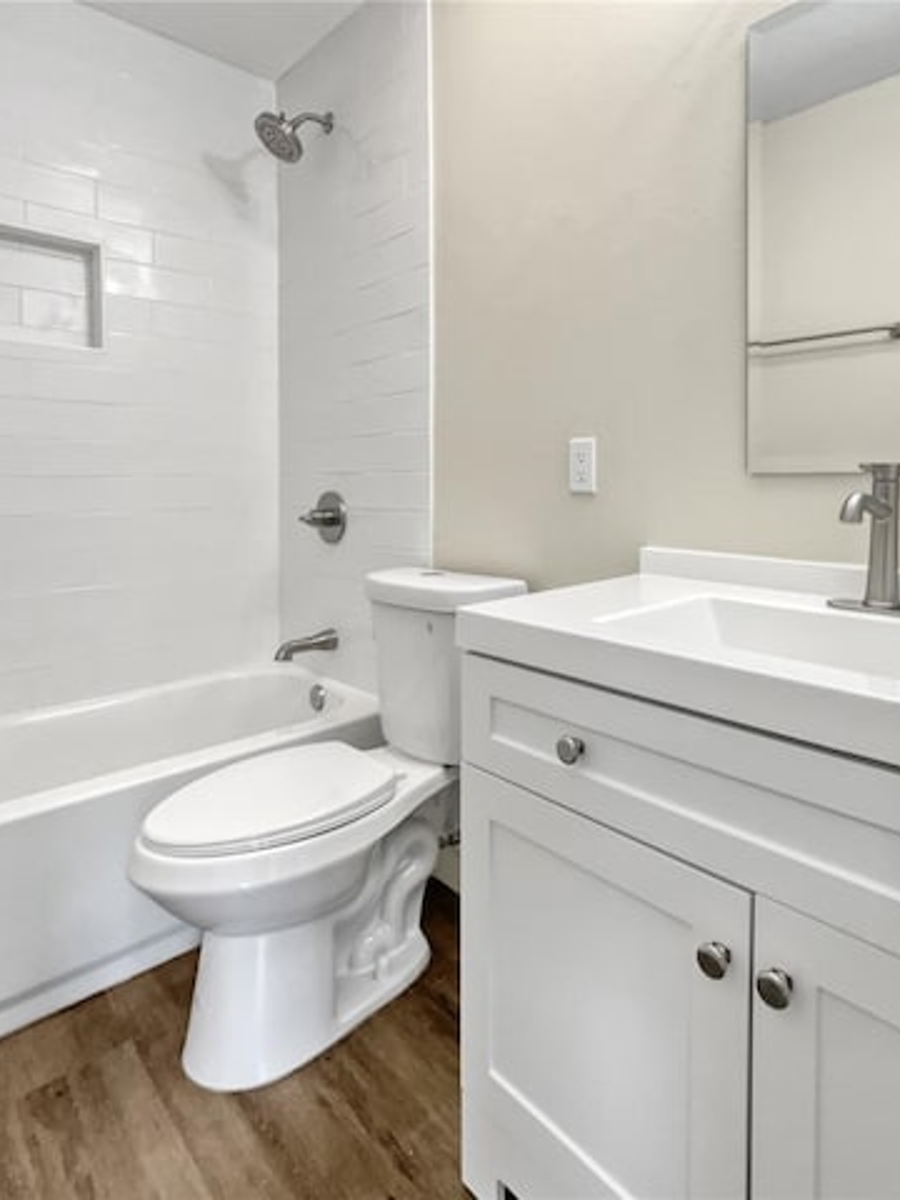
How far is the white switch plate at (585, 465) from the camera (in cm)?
155.9
